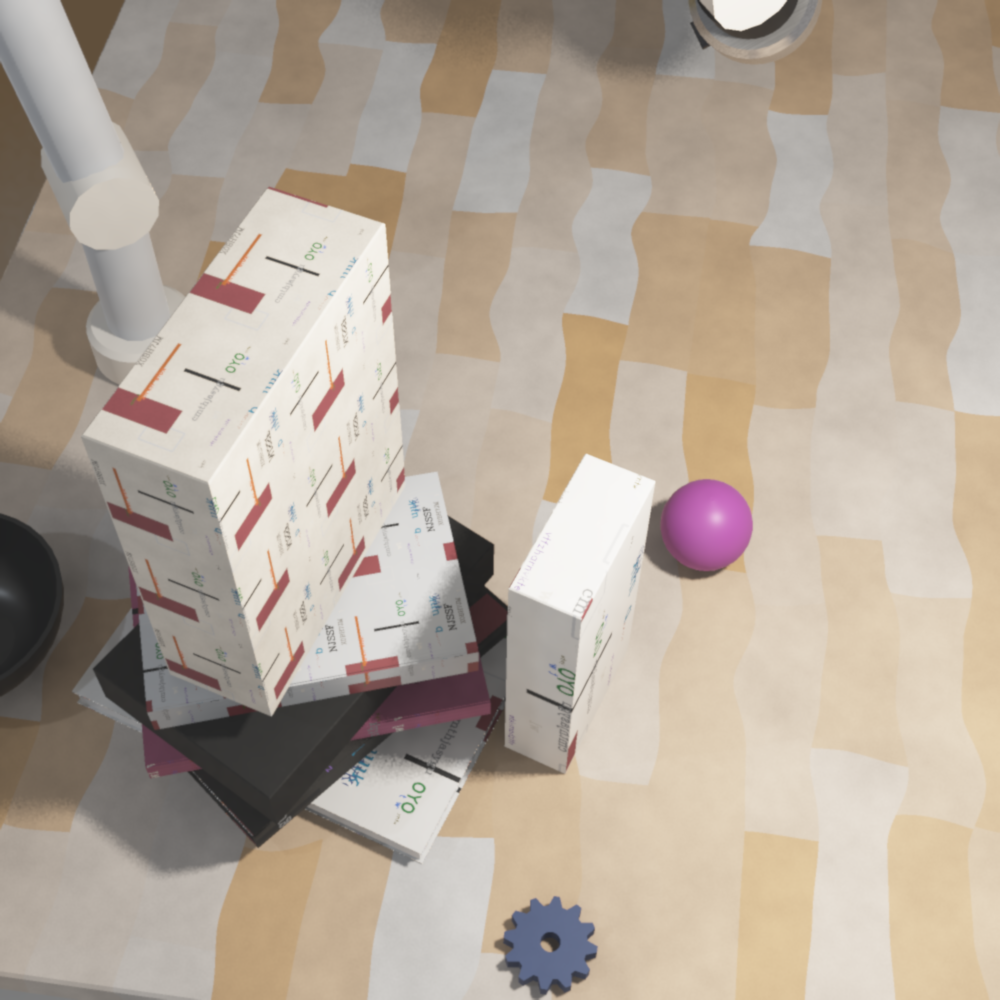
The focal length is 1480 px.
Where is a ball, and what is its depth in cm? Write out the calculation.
Position in the image: (706, 524)
Edge pixels: (674, 492), (738, 557)
Apparent size = √((738 − 674)² + (557 − 492)²) = 91 px
Physical size ≈ 5.5 cm
Distance from the camera = focal length × physical size / apparent size = 1480 × 5.5 / 91 = 89.5 cm
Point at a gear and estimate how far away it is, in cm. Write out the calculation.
Position in the image: (546, 961)
Edge pixels: (546, 906), (554, 983)
Apparent size = √((554 − 546)² + (983 − 906)²) = 77 px
Physical size ≈ 4.1 cm
Distance from the camera = focal length × physical size / apparent size = 1480 × 4.1 / 77 = 78.8 cm
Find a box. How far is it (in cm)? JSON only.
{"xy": [258, 446], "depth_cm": 62.0}
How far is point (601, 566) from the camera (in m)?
0.72
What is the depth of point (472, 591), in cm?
85.4
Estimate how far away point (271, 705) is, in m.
0.75
